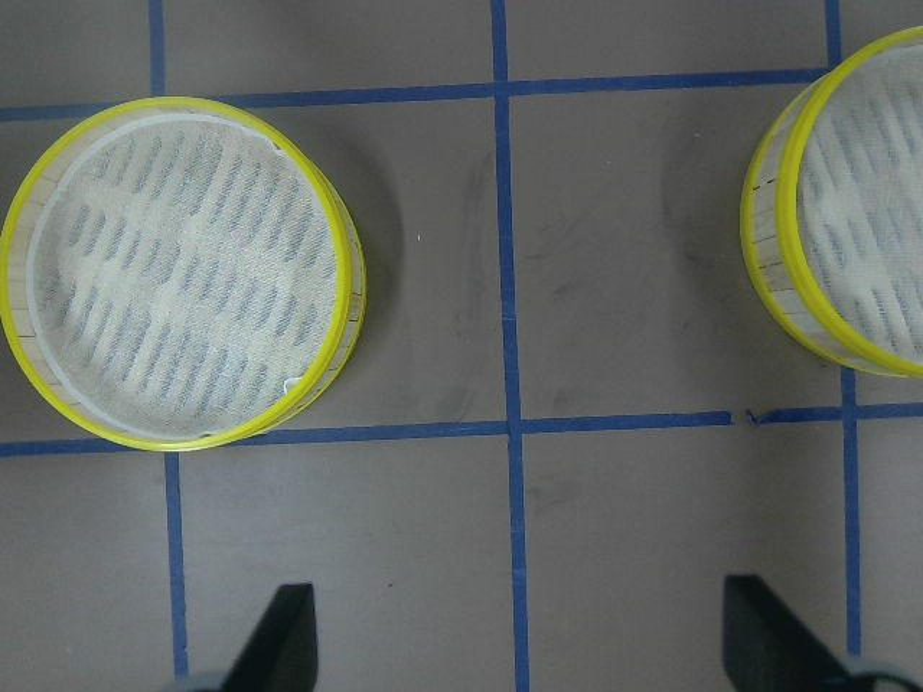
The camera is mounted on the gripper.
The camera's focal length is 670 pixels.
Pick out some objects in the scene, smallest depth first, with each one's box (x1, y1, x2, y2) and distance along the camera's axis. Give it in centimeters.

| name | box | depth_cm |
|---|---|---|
| round yellow-rimmed white basket | [0, 97, 365, 450] | 44.5 |
| round yellow-rimmed white basket | [741, 27, 923, 376] | 44.6 |

